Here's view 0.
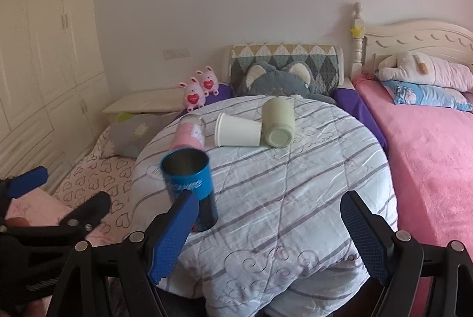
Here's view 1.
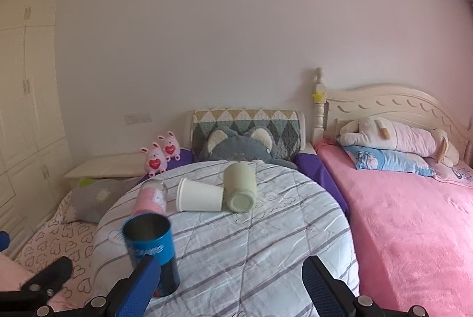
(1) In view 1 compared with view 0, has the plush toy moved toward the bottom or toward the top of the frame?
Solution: toward the bottom
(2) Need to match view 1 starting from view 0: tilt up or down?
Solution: up
